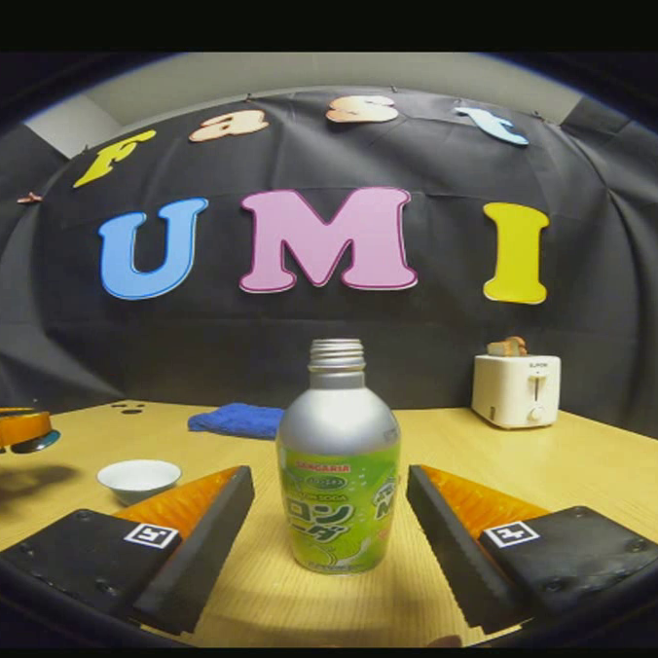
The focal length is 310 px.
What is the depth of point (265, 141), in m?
0.554
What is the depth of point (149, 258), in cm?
58.9
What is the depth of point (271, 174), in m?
0.566
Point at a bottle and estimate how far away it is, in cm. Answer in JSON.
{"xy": [339, 434], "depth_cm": 14.3}
